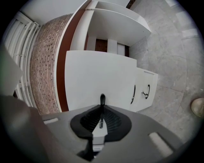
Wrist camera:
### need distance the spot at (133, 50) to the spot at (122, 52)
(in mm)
~201 millimetres

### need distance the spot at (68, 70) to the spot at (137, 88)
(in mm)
~349 millimetres

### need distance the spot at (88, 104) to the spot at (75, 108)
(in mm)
~38 millimetres

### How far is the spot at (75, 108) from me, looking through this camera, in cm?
~10.6 centimetres

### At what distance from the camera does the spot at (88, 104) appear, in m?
~0.110 metres

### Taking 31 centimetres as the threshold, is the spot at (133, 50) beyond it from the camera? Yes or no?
yes

